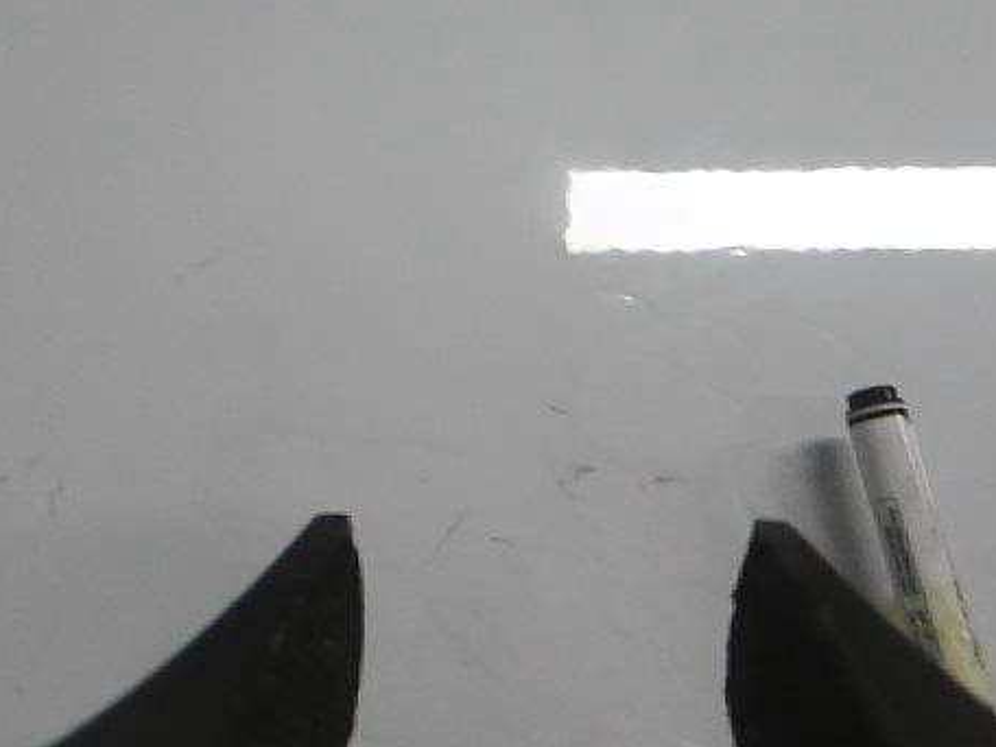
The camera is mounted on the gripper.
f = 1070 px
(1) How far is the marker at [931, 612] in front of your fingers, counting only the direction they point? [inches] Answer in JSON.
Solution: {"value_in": 4.7}
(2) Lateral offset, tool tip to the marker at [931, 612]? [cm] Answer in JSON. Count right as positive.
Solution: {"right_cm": 9.3}
